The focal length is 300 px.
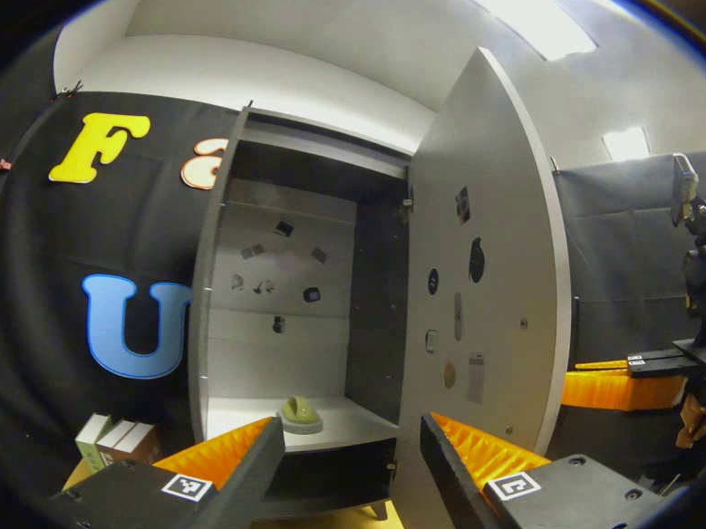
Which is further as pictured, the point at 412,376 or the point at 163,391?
the point at 163,391

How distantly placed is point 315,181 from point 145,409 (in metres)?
0.849

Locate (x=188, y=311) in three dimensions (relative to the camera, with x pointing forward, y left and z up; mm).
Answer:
(697, 454, -140)

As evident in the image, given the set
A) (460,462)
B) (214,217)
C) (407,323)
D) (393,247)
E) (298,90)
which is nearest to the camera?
(460,462)

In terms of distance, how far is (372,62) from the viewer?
1479 millimetres

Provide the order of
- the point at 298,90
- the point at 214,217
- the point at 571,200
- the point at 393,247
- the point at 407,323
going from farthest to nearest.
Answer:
the point at 298,90 → the point at 571,200 → the point at 393,247 → the point at 407,323 → the point at 214,217

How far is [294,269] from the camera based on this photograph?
2.438 ft

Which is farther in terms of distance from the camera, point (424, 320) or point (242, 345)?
point (242, 345)

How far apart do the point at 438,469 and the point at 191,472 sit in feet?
0.343

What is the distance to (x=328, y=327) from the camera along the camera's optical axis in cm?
76.0

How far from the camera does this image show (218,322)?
623 millimetres

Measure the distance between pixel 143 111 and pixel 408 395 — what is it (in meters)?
1.216

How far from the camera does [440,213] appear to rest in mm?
438

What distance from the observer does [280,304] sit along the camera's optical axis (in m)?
0.710

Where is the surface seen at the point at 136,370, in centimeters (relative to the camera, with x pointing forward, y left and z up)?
(57.3, 58.8, -31.6)

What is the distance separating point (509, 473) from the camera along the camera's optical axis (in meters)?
0.069

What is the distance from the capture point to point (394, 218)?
2.077 feet

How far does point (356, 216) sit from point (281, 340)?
0.445m

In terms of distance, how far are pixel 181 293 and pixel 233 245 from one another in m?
0.230

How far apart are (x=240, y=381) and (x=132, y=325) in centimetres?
34.7

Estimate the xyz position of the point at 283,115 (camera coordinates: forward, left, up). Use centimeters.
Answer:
(46.8, 12.8, 32.0)

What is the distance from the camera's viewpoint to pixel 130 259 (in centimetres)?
62.3
